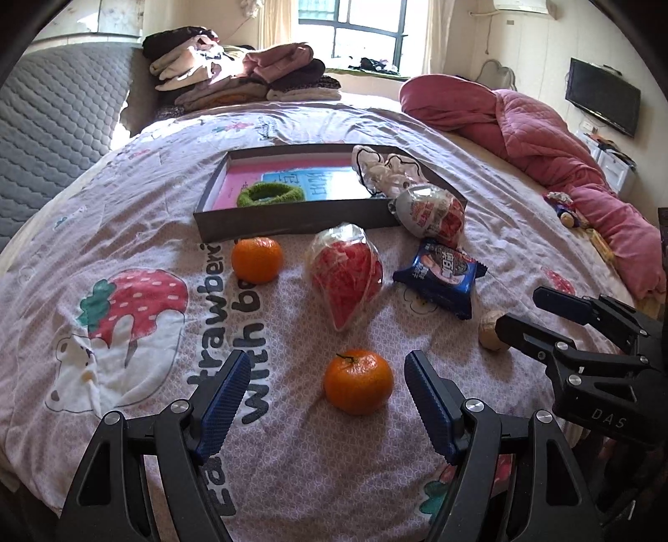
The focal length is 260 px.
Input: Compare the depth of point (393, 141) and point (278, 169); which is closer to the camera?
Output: Point (278, 169)
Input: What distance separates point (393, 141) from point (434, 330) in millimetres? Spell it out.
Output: Five hundred thirty-four millimetres
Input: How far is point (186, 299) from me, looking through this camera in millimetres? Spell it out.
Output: One hundred eighty millimetres
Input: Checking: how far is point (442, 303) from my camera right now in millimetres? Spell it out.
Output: One hundred eighty-seven millimetres
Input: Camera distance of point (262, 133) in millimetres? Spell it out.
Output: Five hundred twenty-four millimetres
